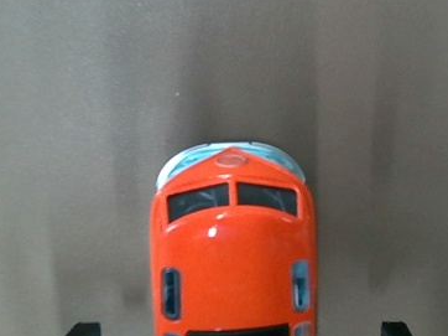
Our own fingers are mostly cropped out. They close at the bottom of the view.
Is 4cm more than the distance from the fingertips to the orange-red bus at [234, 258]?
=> no
